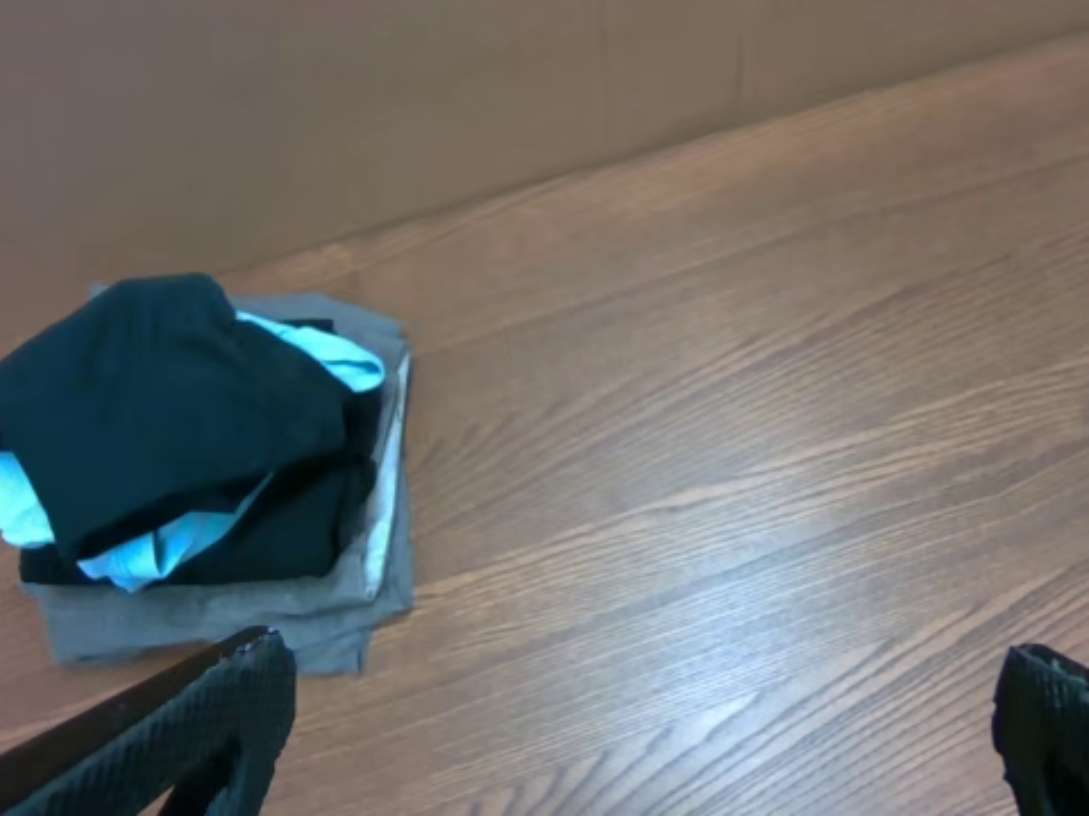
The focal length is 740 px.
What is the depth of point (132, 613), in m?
0.502
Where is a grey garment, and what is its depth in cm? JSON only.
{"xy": [325, 610], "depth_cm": 53.0}
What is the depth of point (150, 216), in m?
0.644
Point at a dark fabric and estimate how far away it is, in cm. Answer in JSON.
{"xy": [155, 404], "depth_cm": 43.6}
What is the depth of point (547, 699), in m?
0.535
